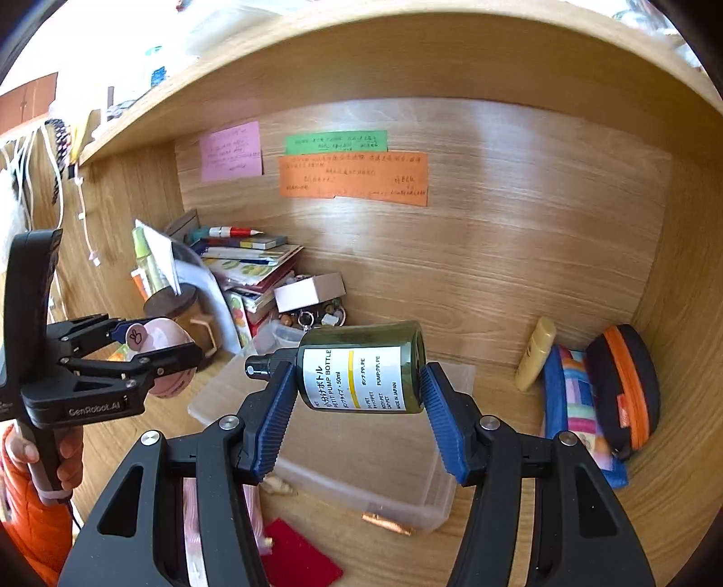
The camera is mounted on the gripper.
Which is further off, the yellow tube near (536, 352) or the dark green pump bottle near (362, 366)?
The yellow tube, it's more distant.
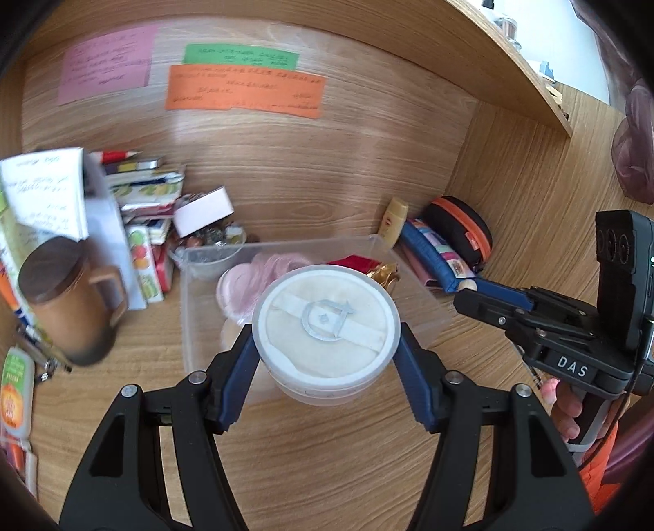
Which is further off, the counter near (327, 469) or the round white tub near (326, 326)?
The counter, it's more distant.
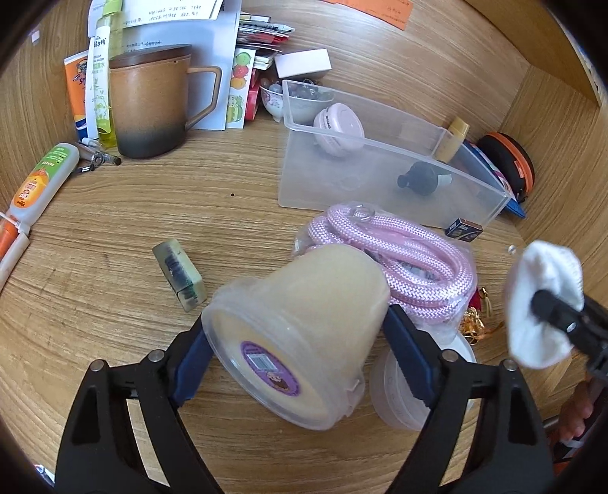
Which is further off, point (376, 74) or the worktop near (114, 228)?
Point (376, 74), it's more distant.
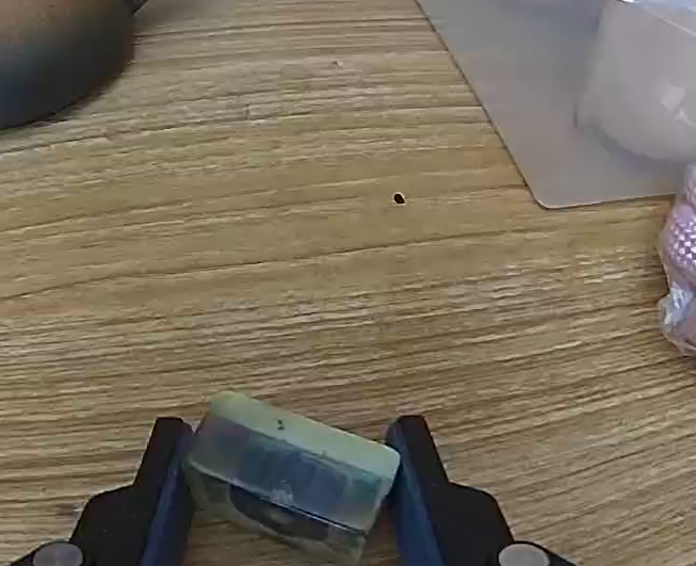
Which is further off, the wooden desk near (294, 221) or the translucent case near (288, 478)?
The wooden desk, it's more distant.
